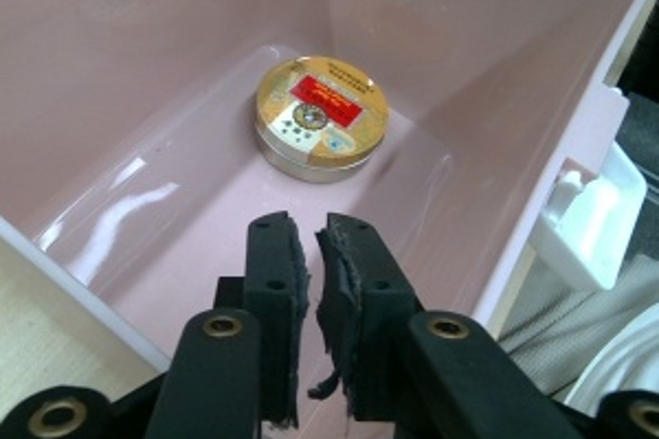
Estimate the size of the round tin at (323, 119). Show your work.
Real size ~ 6.6 cm
Endpoints: (258, 119), (387, 119)
Size in the image = 387 - 258 = 129 px
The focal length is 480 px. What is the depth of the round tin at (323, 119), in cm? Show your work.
Distance = focal length * real size / size in the image = 480 * 6.6 / 129 = 24.6 cm
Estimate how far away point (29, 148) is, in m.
0.19
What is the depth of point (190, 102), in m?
0.26
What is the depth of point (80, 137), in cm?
21.3
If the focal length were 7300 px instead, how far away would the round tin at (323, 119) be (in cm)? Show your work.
Distance = focal length * real size / size in the image = 7300 * 6.6 / 129 = 373.5 cm
